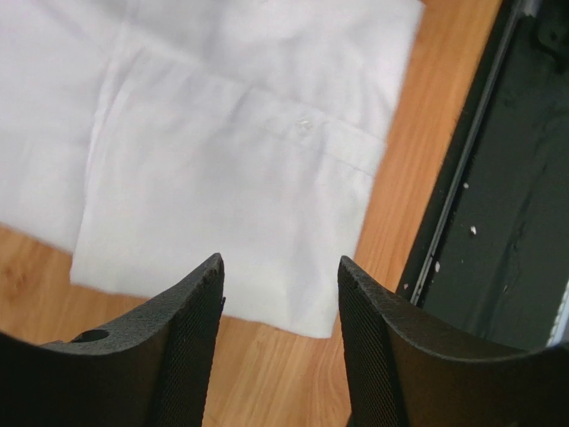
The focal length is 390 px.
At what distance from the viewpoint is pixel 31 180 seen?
0.268 metres

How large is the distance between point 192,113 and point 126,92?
0.162 ft

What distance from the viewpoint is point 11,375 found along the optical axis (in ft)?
0.122

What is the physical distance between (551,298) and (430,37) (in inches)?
9.78

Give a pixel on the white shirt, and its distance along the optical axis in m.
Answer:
[235,178], 0.293 m

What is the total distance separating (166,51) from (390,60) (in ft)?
0.584

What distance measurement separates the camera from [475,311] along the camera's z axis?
0.322 metres

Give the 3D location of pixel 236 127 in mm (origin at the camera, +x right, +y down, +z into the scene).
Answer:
(-37, -65, 293)

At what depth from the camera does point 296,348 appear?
0.300 metres

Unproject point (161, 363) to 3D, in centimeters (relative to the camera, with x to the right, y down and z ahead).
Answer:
(-2.3, 2.8, 7.2)

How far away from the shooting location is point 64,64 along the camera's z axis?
27.3 centimetres

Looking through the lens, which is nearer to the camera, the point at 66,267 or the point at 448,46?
the point at 66,267

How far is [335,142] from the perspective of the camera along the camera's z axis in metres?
0.307

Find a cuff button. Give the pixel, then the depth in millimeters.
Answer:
(304, 125), 303 millimeters

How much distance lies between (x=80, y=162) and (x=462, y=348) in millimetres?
280

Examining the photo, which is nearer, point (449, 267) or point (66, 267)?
point (66, 267)

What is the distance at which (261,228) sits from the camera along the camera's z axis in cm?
29.6

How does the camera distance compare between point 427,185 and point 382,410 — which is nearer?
point 382,410

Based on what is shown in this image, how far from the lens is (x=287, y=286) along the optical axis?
29.9cm
